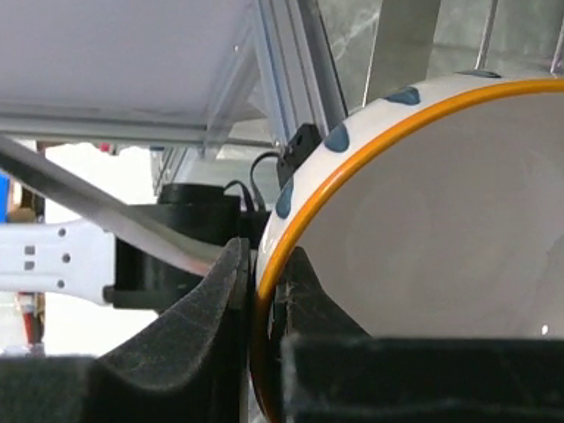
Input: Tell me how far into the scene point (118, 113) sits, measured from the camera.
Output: 72.2 cm
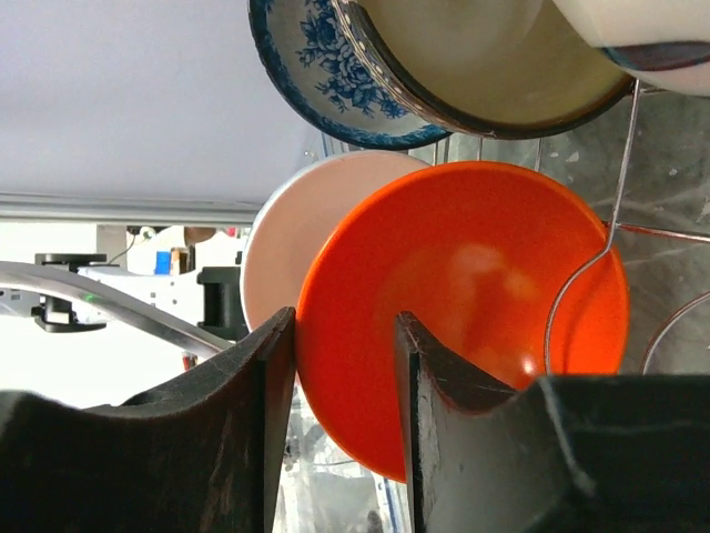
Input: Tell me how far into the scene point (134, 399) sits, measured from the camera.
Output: 7.6 cm
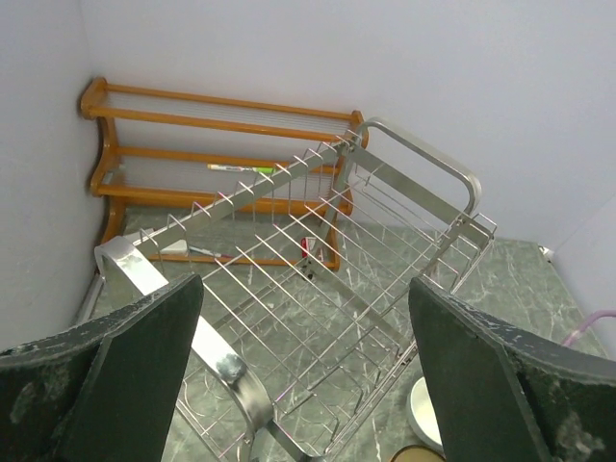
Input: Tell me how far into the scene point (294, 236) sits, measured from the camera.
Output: 91.0 cm
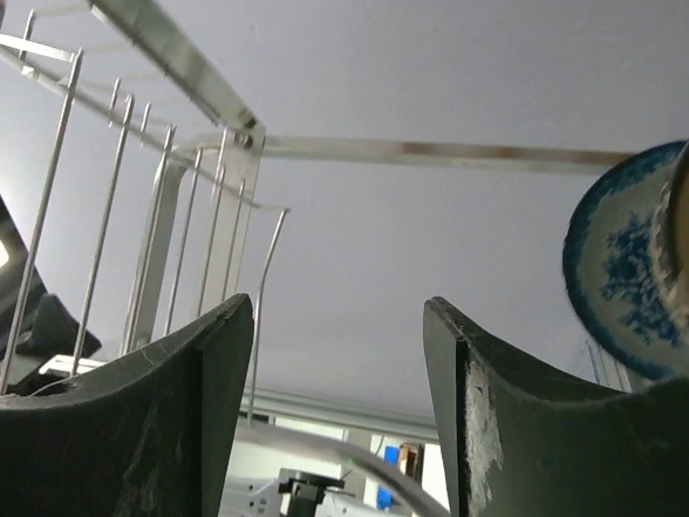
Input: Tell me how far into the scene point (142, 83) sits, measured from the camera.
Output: 50.7 cm
